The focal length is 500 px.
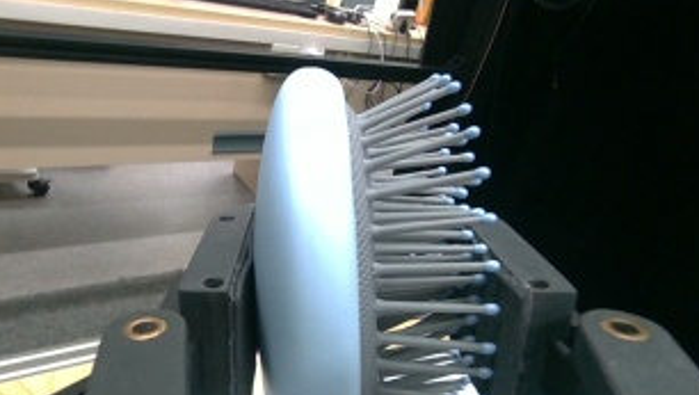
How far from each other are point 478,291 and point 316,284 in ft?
0.105

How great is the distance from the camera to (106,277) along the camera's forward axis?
133.0 centimetres

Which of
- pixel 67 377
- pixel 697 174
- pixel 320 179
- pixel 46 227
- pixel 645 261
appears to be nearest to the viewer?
pixel 320 179

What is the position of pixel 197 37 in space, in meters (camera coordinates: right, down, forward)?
(-0.374, -0.391, 1.195)

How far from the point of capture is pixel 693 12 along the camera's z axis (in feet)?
3.652

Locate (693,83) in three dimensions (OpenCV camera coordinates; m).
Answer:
(0.723, -0.240, 1.128)

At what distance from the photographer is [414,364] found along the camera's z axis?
8.3 centimetres

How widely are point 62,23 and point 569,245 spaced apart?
4.463ft

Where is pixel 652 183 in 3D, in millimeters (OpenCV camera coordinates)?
(701, -30, 1224)

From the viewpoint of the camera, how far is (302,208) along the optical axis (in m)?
0.078

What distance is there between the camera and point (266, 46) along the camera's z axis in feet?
4.326

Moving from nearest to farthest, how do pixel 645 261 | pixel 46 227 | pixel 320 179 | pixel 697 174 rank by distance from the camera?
pixel 320 179, pixel 697 174, pixel 645 261, pixel 46 227

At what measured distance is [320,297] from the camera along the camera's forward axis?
2.92 inches

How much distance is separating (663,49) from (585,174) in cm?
33.4

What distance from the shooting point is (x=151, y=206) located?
1.714 m

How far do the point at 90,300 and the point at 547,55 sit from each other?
1374mm

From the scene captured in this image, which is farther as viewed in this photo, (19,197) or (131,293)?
(19,197)

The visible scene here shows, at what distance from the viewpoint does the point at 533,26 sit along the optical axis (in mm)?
1345

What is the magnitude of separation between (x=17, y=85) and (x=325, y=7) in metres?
0.920

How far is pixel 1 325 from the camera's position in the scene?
1.087 m

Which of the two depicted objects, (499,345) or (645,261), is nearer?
(499,345)

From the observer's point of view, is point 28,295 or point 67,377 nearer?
point 67,377
